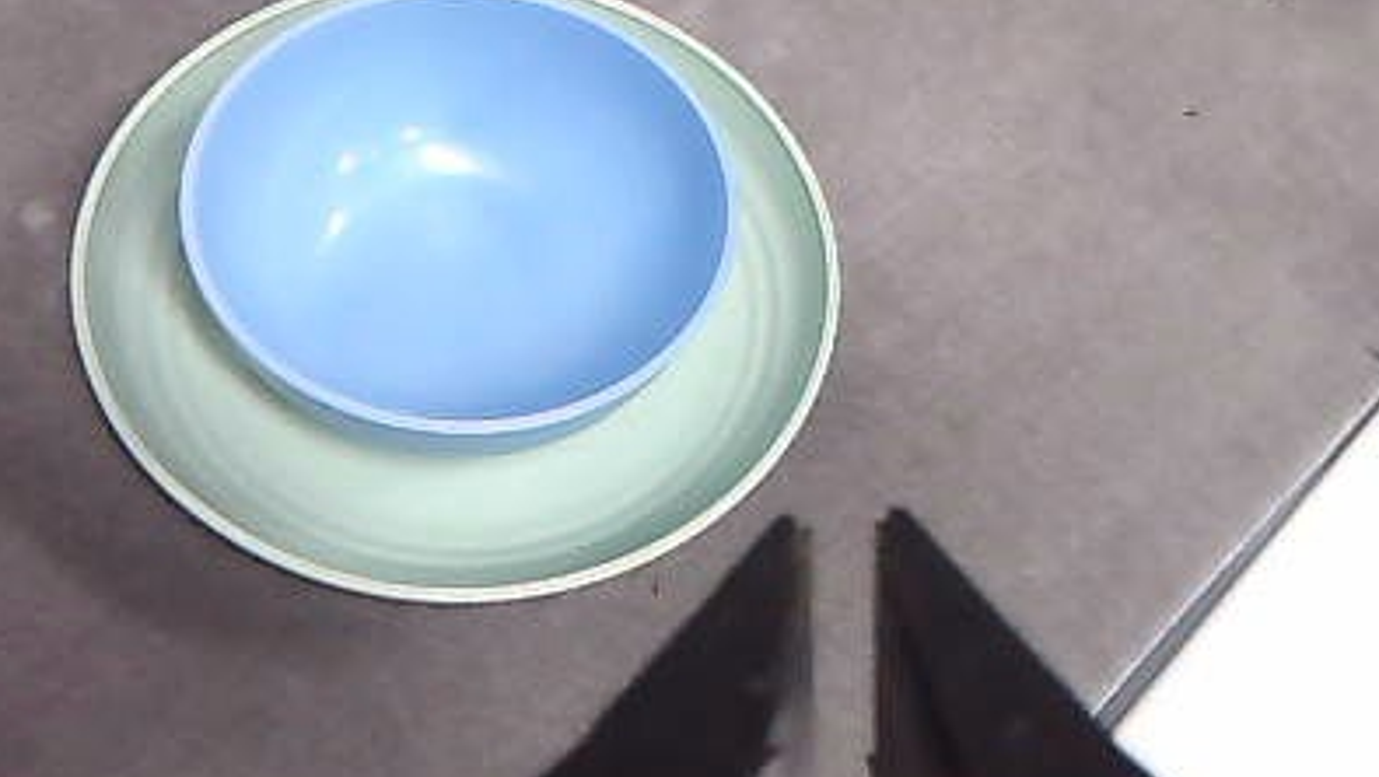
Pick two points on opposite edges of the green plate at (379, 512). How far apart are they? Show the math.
True size ≈ 20.2 cm
Opposite edges: (71, 285), (838, 285)
Size in the image = 838 − 71 = 767 px
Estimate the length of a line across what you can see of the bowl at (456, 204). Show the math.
True size ≈ 14.3 cm
Opposite edges: (180, 211), (729, 211)
Size in the image = 729 − 180 = 549 px
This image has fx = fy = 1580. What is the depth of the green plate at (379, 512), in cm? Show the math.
Depth = focal length × true size / size in the image = 1580 × 20.2 / 767 = 41.6 cm
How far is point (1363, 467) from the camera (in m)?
0.486
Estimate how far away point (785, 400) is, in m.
0.439
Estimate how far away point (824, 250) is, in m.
0.469
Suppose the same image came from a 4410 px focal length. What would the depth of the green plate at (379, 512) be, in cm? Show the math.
Depth = focal length × true size / size in the image = 4410 × 20.2 / 767 = 116.1 cm
